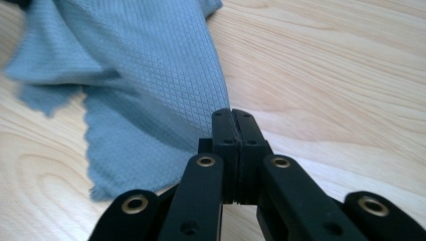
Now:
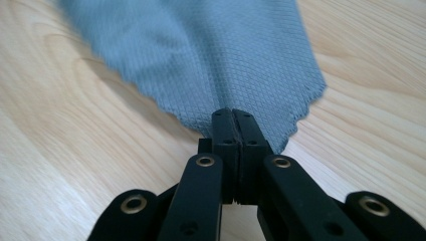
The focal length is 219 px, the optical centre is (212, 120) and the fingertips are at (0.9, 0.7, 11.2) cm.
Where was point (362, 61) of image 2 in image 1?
[304, 113]
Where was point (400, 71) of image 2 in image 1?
[344, 118]
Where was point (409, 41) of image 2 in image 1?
[351, 82]
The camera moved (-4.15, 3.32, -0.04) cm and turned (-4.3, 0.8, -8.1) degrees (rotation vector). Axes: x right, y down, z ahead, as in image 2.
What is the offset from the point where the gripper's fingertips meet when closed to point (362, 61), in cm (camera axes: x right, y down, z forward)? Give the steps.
Match in image 1: (304, 113)
Lens distortion: small
Corrected for the turn = (304, 113) rotated by (4.3, -0.8, 8.1) degrees = (302, 109)
Parallax in x = 302 - 362 = -60 px
Pixels from centre = 302 - 212 = 90 px
Depth = (focal length * move right - pixels from centre * move ahead) / parallax = (219 * (-4.15) - 90 * (-0.04)) / (-60) = (-908.85 - (-3.6)) / (-60) = -905.25 / (-60) = 15.1 cm
Right of the camera = (x - centre x) * depth / focal length = (362 - 212) * 15.1 / 219 = 10.3 cm
Down from the camera = (y - centre y) * depth / focal length = (61 - 120) * 15.1 / 219 = -4.1 cm
Offset = (right, down, depth) - fingertips = (10.3, -4.1, 15.1) - (0.9, 0.7, 11.2) = (9.4, -4.8, 3.9) cm
Would the fingertips close on that exact spot? no
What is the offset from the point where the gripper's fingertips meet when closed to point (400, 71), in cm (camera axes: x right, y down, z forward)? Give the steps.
Match in image 1: (344, 118)
Lens distortion: small
Corrected for the turn = (344, 118) rotated by (4.3, -0.8, 8.1) degrees = (340, 120)
Parallax in x = 340 - 400 = -60 px
Pixels from centre = 340 - 212 = 128 px
Depth = (focal length * move right - pixels from centre * move ahead) / parallax = (219 * (-4.15) - 128 * (-0.04)) / (-60) = (-908.85 - (-5.12)) / (-60) = -903.73 / (-60) = 15.1 cm
Right of the camera = (x - centre x) * depth / focal length = (400 - 212) * 15.1 / 219 = 13.0 cm
Down from the camera = (y - centre y) * depth / focal length = (71 - 120) * 15.1 / 219 = -3.4 cm
Offset = (right, down, depth) - fingertips = (13.0, -3.4, 15.1) - (0.9, 0.7, 11.2) = (12.1, -4.1, 3.9) cm
Would the fingertips close on that exact spot? no
